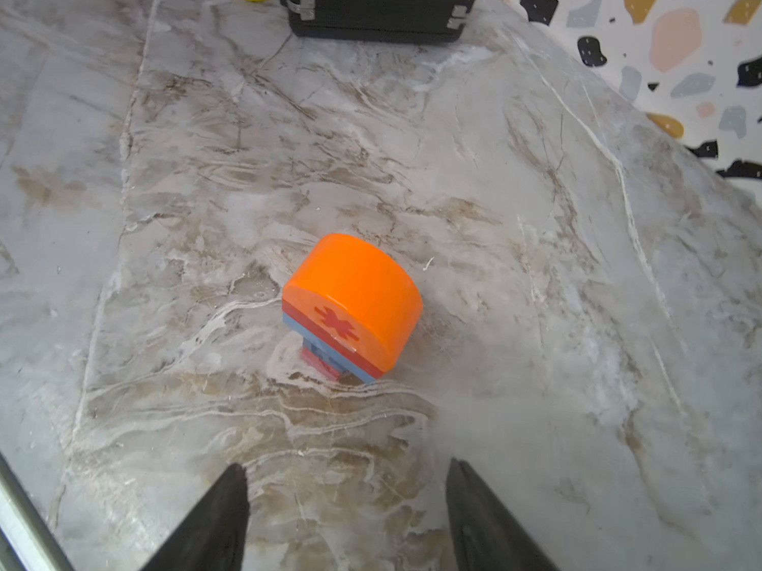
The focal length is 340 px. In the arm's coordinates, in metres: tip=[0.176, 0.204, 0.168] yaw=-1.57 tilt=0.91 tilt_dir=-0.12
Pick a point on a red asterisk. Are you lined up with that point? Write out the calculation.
Red asterisk: pixel (337, 324)
Spot straight below the gripper: (317, 464)
Error right in the image ~ -0.001 m
Error up in the image ~ 0.056 m
Image right, in the arm's axes = (cos(yaw), sin(yaw)) = (cos(-1.57), sin(-1.57)) = (0.001, -1.000)
Image up, in the arm's axes = (-sin(yaw), cos(yaw)) = (1.000, 0.001)
Move = error right * image right + error up * image up = -0.001 * (0.001, -1.000) + 0.056 * (1.000, 0.001) = (0.056, 0.001) m
Goal = tip + move = (0.176, 0.204) + (0.056, 0.001) = (0.232, 0.205) m
Distance to move = sqrt(0.056**2 + 0.001**2) = 0.056 m
Lined up (within 0.02 m)? 0.056 >= 0.02, so no
